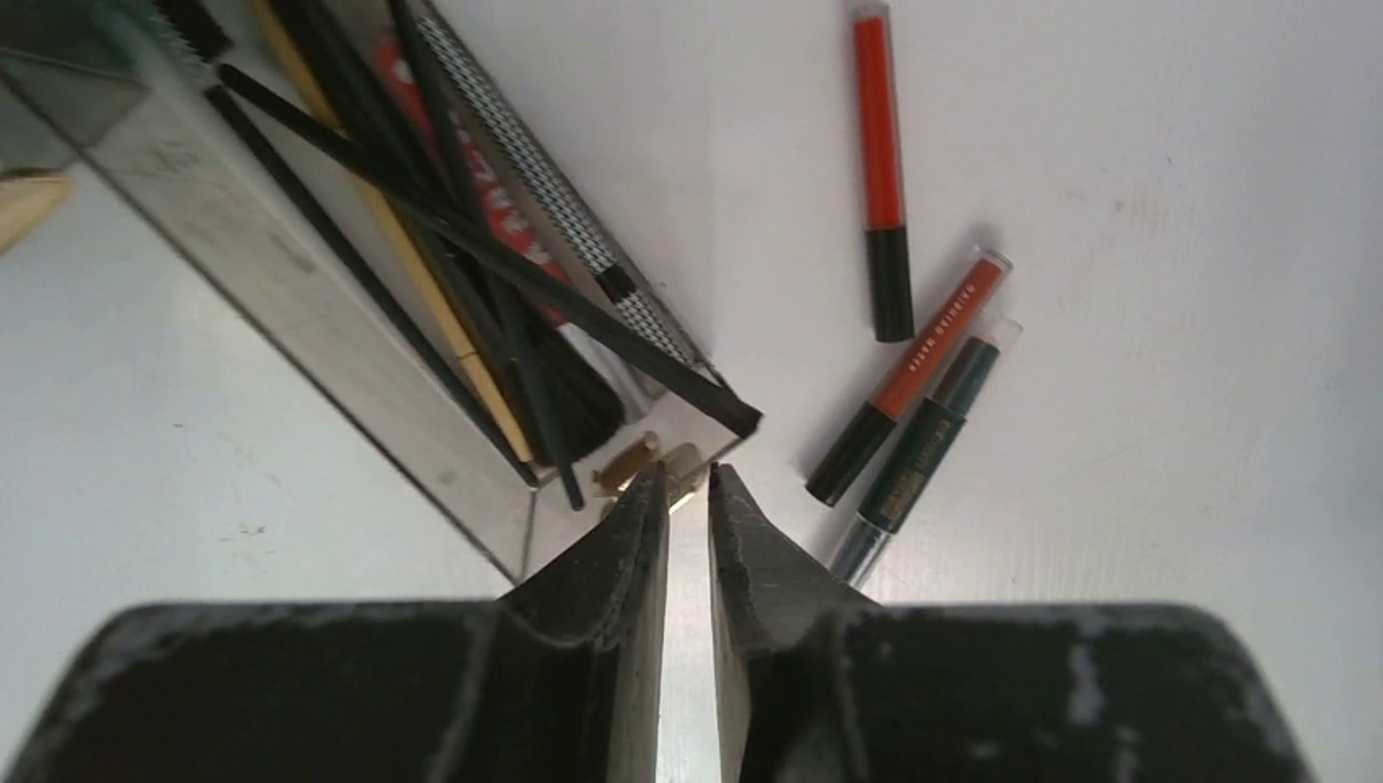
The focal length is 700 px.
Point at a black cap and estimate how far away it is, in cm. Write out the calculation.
Pixel: (861, 439)
Endpoints: (817, 497), (882, 412)
Size in pixels = √((882 - 817)² + (497 - 412)²) = 107 px
True size ≈ 3.7 cm
Distance from the camera = focal length · true size / size in pixels = 700 · 3.7 / 107 = 24.2 cm
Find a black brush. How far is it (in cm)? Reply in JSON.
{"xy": [189, 33], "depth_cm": 19.0}
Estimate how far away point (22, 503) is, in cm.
22.8
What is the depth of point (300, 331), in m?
0.223
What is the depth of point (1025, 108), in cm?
23.4
